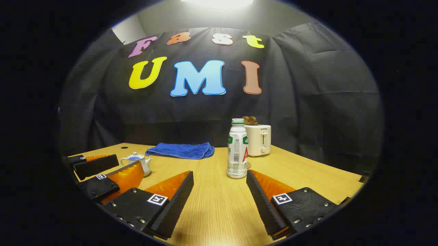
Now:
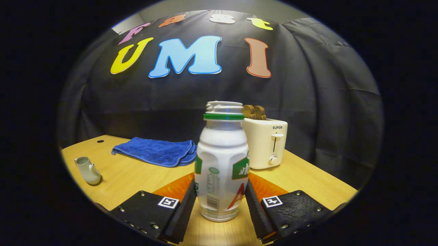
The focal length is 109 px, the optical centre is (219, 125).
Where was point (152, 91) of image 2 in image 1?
[174, 106]
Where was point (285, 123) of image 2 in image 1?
[269, 126]
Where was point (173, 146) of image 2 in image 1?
[197, 146]
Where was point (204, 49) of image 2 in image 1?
[212, 73]
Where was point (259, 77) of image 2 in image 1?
[253, 94]
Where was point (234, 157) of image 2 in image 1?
[244, 136]
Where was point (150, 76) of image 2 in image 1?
[171, 94]
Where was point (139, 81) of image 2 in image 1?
[161, 98]
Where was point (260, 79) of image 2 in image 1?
[254, 95]
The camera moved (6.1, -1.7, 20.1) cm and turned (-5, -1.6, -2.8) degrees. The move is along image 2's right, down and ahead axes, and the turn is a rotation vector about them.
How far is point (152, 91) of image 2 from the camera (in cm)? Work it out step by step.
Match in image 1: (174, 106)
Lens distortion: too large to triangulate
Depth ≈ 41.6 cm
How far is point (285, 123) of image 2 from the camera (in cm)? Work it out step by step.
Match in image 1: (269, 126)
Lens distortion: too large to triangulate
Depth ≈ 27.4 cm
